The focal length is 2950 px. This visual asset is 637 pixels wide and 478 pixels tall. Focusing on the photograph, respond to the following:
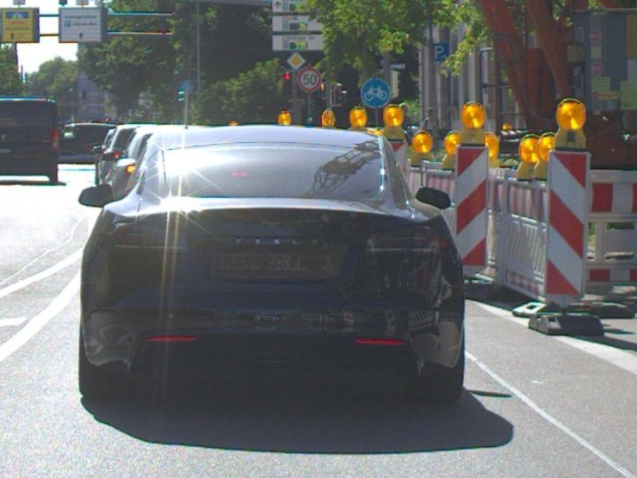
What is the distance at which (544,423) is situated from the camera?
15003 millimetres

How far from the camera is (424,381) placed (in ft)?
47.6

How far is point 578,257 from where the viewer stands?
21.1 metres

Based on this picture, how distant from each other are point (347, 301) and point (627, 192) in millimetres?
11500

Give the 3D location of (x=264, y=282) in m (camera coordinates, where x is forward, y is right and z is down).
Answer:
(14.22, -0.26, 0.21)

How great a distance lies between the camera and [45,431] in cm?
1405

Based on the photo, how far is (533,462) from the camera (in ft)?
43.5

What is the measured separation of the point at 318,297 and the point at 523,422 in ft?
4.89

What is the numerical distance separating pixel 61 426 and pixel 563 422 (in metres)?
2.56

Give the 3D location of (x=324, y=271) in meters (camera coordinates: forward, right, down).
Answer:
(14.24, 0.03, 0.15)

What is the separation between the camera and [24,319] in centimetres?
2158

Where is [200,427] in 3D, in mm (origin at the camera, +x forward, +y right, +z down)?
(14324, -571, 907)

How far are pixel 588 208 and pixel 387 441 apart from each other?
24.9 ft

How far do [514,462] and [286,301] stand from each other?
159 centimetres

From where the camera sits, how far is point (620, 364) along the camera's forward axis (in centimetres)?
1861

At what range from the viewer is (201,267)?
46.8 ft

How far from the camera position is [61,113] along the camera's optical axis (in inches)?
2996
